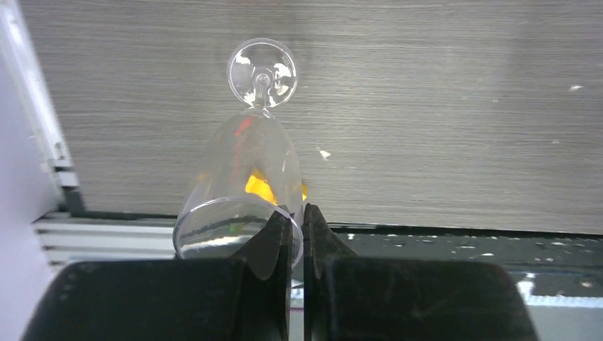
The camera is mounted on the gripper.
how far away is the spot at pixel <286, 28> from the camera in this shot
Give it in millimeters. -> 311 millimetres
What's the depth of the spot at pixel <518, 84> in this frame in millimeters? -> 329 millimetres
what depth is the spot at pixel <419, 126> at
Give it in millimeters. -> 353 millimetres
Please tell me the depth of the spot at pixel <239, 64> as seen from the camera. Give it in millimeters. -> 313 millimetres
